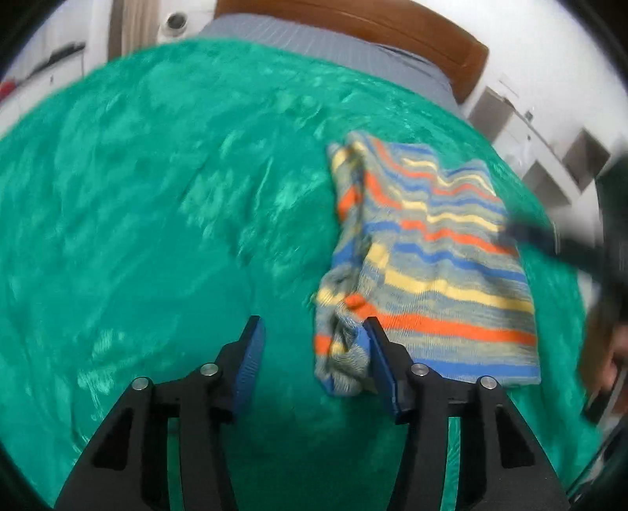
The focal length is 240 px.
> Report the depth value at point (x=456, y=164). (in centimeters)
34.3
> Who's farther from the camera here, point (x=433, y=341) or point (x=291, y=105)?
point (x=291, y=105)
> Need the closer of point (x=381, y=82) and point (x=395, y=400) to the camera.
point (x=395, y=400)
> Find the distance between point (x=249, y=157) and the camera. (in centimeters)
18.8
> i need the depth for point (x=392, y=267)
(in centimeters)
13.9
> Report the point-to-point distance between point (x=249, y=157) and point (x=392, y=267). (in centimeters)
14.5
